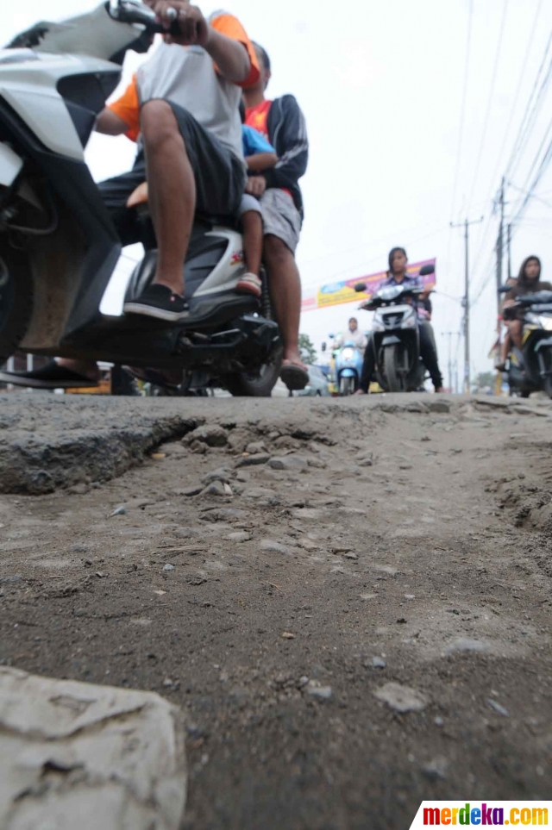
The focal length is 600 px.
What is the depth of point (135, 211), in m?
2.660
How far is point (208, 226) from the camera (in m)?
2.725
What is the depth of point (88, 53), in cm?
229.0
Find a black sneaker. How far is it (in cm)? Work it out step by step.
Pixel: (159, 304)
Endpoints: (125, 302), (189, 308)
Apparent span = sqrt((189 - 125)^2 + (308 - 302)^2) = 64 px
True span ≈ 25.0 cm
Distance from the camera = focal length * true span / apparent span = 600 * 25.0 / 64 = 234.4 cm
